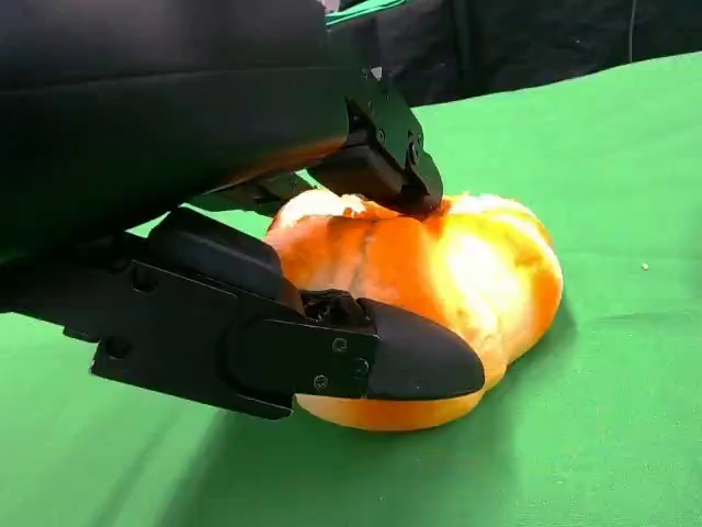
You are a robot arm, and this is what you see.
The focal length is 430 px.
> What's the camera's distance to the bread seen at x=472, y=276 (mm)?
141 mm
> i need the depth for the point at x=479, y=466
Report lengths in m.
0.131 m
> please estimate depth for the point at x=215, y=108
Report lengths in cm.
6.8 cm
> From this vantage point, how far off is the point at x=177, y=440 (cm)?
17.8 cm
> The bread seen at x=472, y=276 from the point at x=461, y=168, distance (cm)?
20.0 cm
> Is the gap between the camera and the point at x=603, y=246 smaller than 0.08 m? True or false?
false
